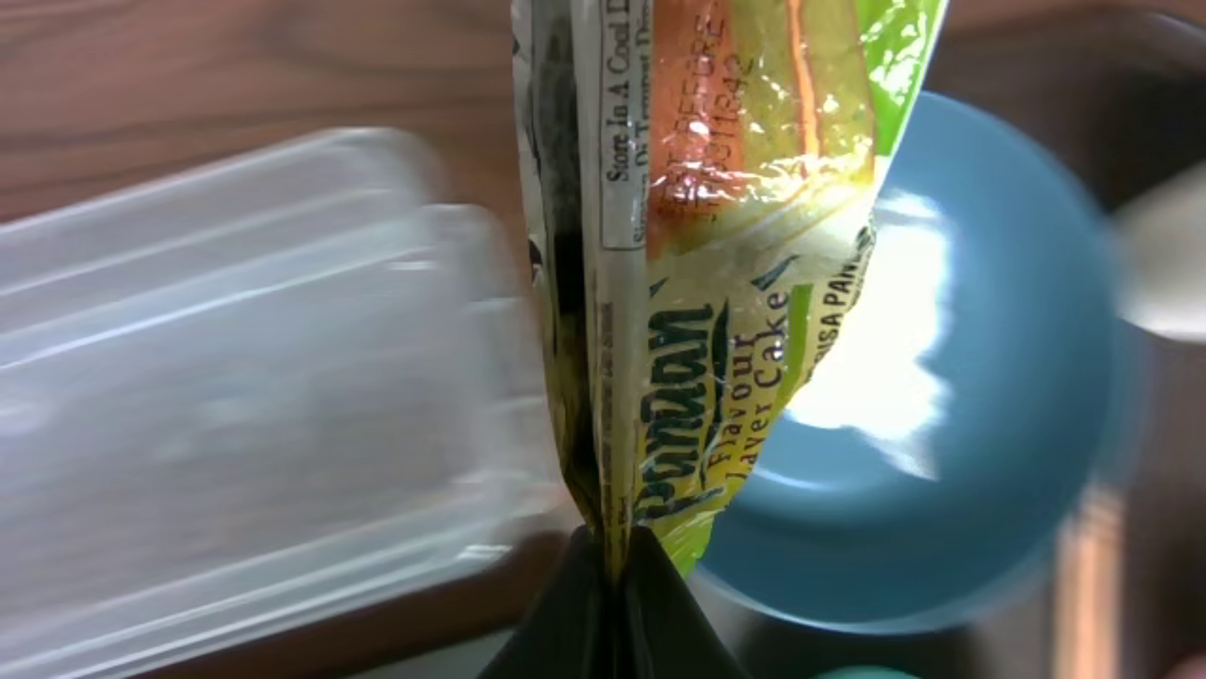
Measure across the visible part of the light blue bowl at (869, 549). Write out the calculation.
Real size ≈ 18.3 cm
Opposite edges: (853, 630), (1070, 180)
Size in pixels = √((1070 − 853)² + (630 − 180)²) = 500 px
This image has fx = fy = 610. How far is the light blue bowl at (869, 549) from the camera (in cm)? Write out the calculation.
Depth = focal length × real size / size in pixels = 610 × 18.3 / 500 = 22.3 cm
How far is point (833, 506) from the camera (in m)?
0.262
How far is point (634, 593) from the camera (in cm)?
7.1
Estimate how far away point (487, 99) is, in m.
0.285
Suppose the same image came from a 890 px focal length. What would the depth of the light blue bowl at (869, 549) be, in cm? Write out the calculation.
Depth = focal length × real size / size in pixels = 890 × 18.3 / 500 = 32.6 cm
